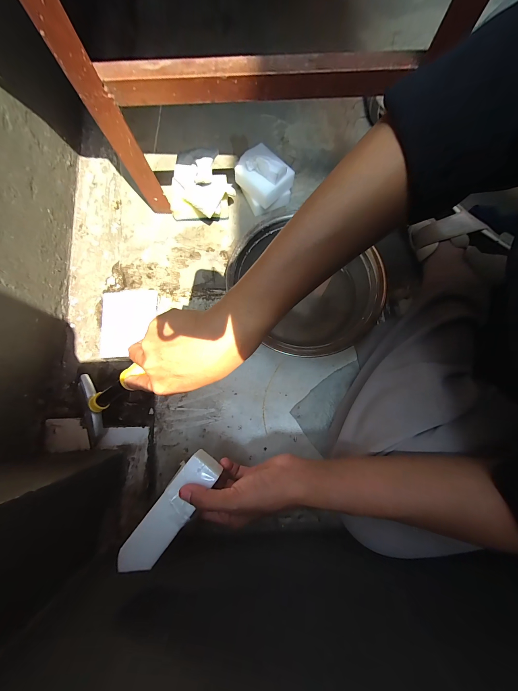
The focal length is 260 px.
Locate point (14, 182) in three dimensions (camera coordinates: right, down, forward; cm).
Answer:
(-36.7, -24.5, 39.1)

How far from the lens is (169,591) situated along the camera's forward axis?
10.46 inches

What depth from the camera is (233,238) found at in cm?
48.5

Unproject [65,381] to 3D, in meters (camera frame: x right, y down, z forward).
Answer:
(-0.341, 0.063, 0.457)

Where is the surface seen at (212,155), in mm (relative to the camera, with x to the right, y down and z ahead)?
(-76, -307, 421)

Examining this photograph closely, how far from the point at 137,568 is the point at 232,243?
1.555 ft

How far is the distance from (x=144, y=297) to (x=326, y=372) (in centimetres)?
34.1

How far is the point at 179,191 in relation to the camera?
17.67 inches

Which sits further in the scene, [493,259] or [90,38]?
[90,38]

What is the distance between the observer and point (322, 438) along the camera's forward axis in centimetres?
40.8

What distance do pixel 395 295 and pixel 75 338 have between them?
1.900 ft

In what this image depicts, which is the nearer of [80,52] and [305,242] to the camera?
[305,242]

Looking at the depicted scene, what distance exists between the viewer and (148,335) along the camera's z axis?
0.758ft

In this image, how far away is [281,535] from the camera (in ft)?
1.146

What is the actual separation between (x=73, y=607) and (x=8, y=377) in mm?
297

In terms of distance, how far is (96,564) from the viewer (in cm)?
29.4

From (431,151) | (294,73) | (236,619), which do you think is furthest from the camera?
(294,73)

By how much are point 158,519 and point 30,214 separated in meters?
0.488

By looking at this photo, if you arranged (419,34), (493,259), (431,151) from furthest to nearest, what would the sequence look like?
1. (419,34)
2. (493,259)
3. (431,151)

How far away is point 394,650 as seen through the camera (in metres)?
0.234

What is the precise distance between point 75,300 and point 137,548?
0.422 m

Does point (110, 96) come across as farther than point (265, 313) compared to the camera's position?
Yes

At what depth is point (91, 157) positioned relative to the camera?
536 millimetres
